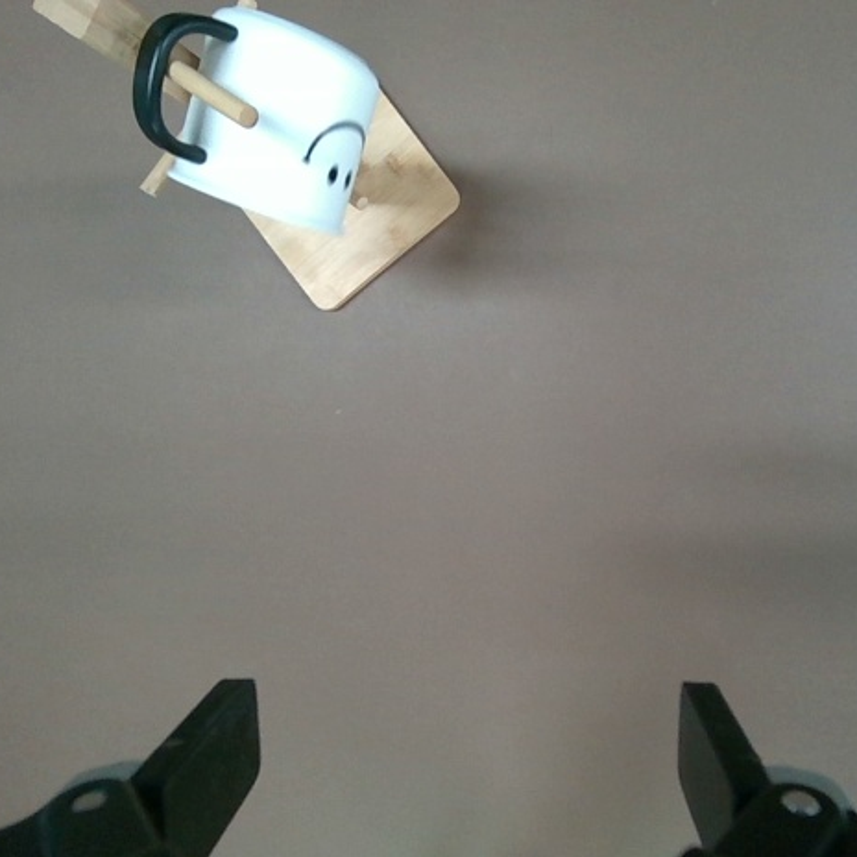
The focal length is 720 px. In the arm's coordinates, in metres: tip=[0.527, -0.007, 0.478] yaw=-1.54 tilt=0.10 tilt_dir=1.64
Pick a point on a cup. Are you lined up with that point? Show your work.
Cup: at (289, 167)
Spot straight below the gripper: (559, 470)
Gap right in the picture ≈ -0.117 m
Gap up in the picture ≈ 0.185 m
Picture right, in the arm's axes = (cos(yaw), sin(yaw)) = (cos(-1.54), sin(-1.54)) = (0.031, -1.000)
Picture up, in the arm's axes = (-sin(yaw), cos(yaw)) = (1.000, 0.031)
Move = gap right × picture right + gap up × picture up = -0.117 × (0.031, -1.000) + 0.185 × (1.000, 0.031) = (0.181, 0.123) m
Target = tip + move = (0.527, -0.007) + (0.181, 0.123) = (0.708, 0.116) m
Length of the move = √(0.181² + 0.123²) = 0.219 m
Lined up (within 0.02 m)? 0.219 ≥ 0.02, so no
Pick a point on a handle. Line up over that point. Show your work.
Handle: at (168, 28)
Spot straight below the gripper: (559, 470)
Gap right in the picture ≈ -0.154 m
Gap up in the picture ≈ 0.235 m
Picture right, in the arm's axes = (cos(yaw), sin(yaw)) = (cos(-1.54), sin(-1.54)) = (0.031, -1.000)
Picture up, in the arm's axes = (-sin(yaw), cos(yaw)) = (1.000, 0.031)
Move = gap right × picture right + gap up × picture up = -0.154 × (0.031, -1.000) + 0.235 × (1.000, 0.031) = (0.230, 0.161) m
Target = tip + move = (0.527, -0.007) + (0.230, 0.161) = (0.757, 0.154) m
Length of the move = √(0.230² + 0.161²) = 0.281 m
Lined up to begin with (within 0.02 m)? 0.281 ≥ 0.02, so no
